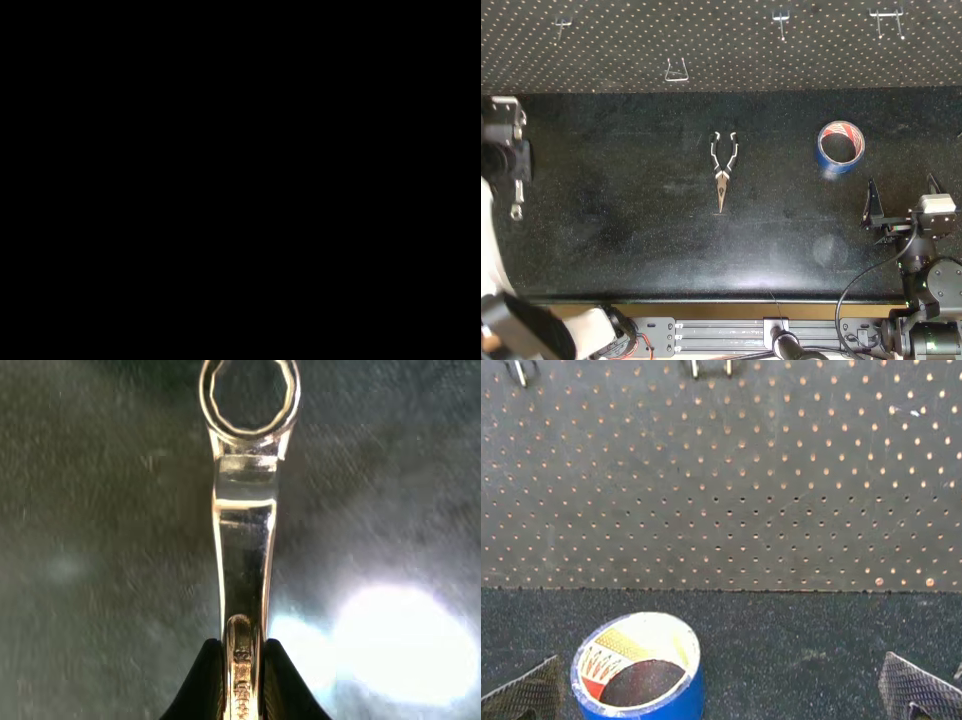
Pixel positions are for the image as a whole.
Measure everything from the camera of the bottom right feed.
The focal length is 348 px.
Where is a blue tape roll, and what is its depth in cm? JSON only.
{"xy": [640, 714], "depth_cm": 20.1}
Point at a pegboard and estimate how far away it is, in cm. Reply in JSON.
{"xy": [724, 486], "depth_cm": 33.0}
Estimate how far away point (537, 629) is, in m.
0.340
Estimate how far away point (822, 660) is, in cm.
29.3
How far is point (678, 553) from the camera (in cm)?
36.5
